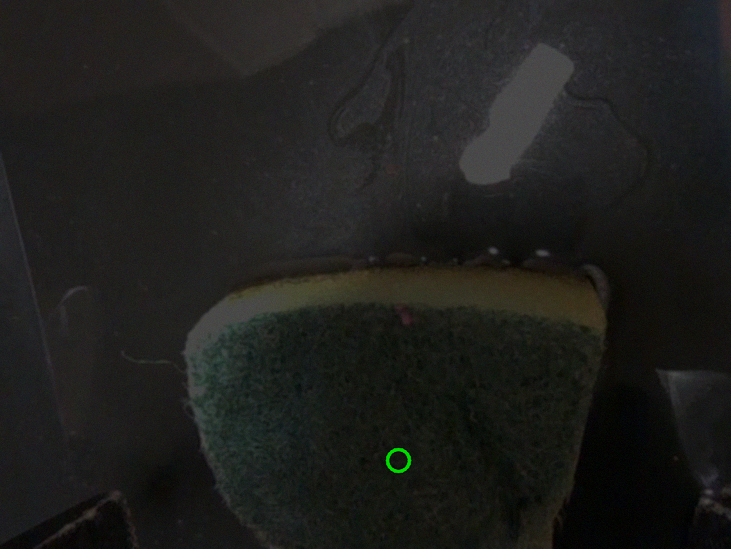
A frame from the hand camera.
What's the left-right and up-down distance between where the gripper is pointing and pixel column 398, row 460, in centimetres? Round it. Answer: 0cm left, then 2cm up
